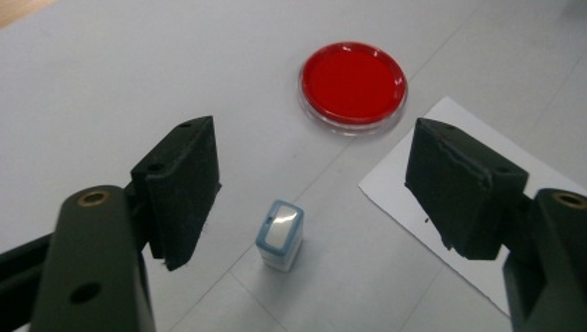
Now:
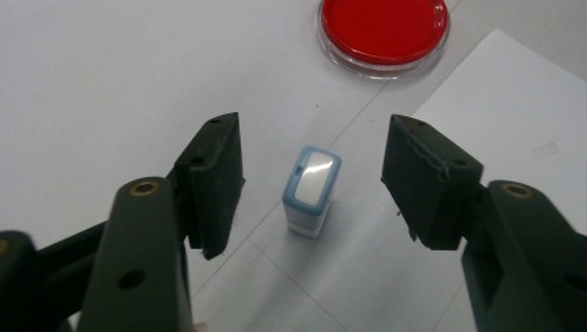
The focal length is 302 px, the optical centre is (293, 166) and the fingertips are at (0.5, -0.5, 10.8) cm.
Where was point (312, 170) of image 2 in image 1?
[280, 221]
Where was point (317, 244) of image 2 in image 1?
[289, 277]
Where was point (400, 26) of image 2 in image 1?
[366, 92]
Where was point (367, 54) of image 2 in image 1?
[337, 114]
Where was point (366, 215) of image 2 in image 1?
[331, 253]
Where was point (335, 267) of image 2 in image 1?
[303, 298]
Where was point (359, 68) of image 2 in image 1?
[330, 125]
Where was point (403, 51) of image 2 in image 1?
[368, 113]
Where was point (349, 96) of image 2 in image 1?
[322, 148]
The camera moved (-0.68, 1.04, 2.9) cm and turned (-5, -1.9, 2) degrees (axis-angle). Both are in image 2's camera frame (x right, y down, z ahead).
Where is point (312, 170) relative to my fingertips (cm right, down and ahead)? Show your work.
Match in image 1: (280, 221)
Lens distortion: small
Without the rotation = (280, 221) rotated by (5, 1.9, -2) degrees = (292, 194)
Shift in y = 194 - 170 = 24 px
Pixels from centre = 194 - 166 = 28 px
Depth = (focal length * move down - pixels from centre * move ahead) / shift = (302 * 1.04 - 28 * 2.9) / 24 = (314.08 - 81.2) / 24 = 232.88 / 24 = 9.7 cm
Right of the camera = (x - centre x) * depth / focal length = (312 - 293) * 9.7 / 302 = 0.6 cm
Down from the camera = (y - centre y) * depth / focal length = (170 - 166) * 9.7 / 302 = 0.1 cm
Offset = (right, down, depth) - fingertips = (0.6, 0.1, 9.7) - (0.5, -0.5, 10.8) = (0.1, 0.6, -1.1) cm
Would the fingertips close on that exact spot? yes
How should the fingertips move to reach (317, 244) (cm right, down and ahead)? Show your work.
Match in image 1: (289, 277)
Lens distortion: small
Without the rotation = (289, 277) rotated by (5, 1.9, -2) degrees = (302, 248)
Shift in x = 302 - 317 = -15 px
Pixels from centre = 302 - 293 = 9 px
Depth = (focal length * move right - pixels from centre * move ahead) / shift = (302 * (-0.68) - 9 * 2.9) / (-15) = (-205.36 - 26.1) / (-15) = -231.46 / (-15) = 15.4 cm
Right of the camera = (x - centre x) * depth / focal length = (317 - 293) * 15.4 / 302 = 1.2 cm
Down from the camera = (y - centre y) * depth / focal length = (244 - 166) * 15.4 / 302 = 4.0 cm
Offset = (right, down, depth) - fingertips = (1.2, 4.0, 15.4) - (0.5, -0.5, 10.8) = (0.7, 4.5, 4.6) cm
Would the fingertips close on that exact spot? no
